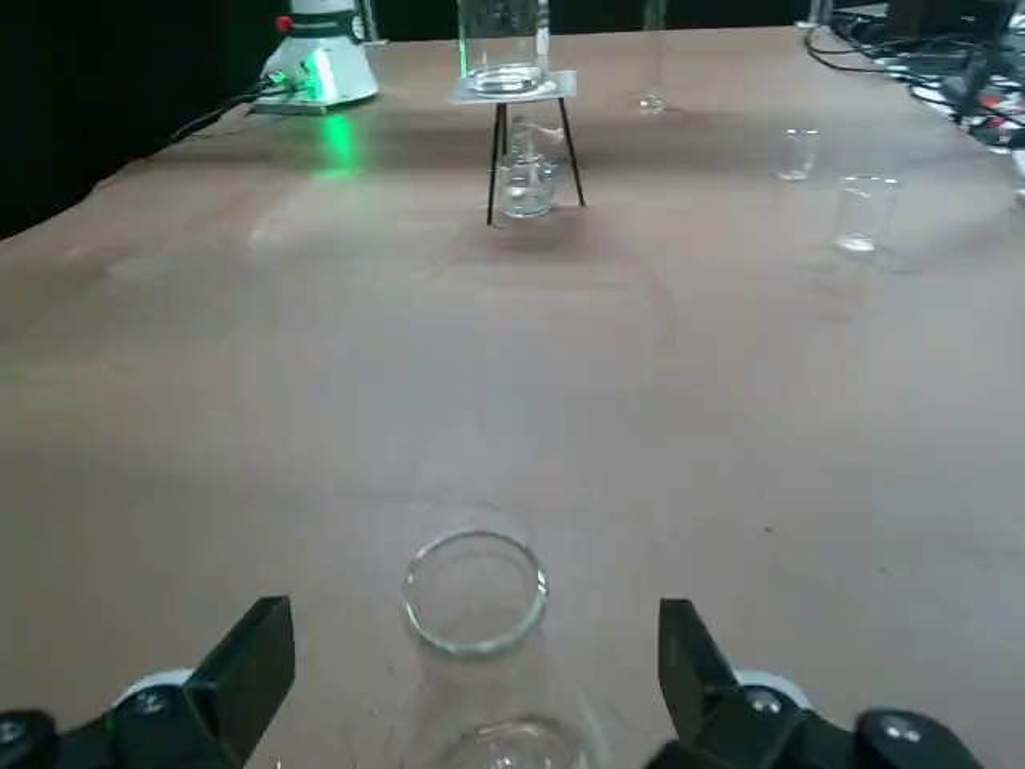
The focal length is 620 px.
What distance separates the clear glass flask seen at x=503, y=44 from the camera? 59.3cm
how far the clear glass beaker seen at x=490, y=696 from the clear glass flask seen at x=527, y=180 53.6cm
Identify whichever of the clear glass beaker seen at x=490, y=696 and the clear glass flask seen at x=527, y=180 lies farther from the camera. the clear glass flask
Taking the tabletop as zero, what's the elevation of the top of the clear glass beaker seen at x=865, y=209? 5.1cm
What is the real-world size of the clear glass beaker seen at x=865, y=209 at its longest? 7.0cm
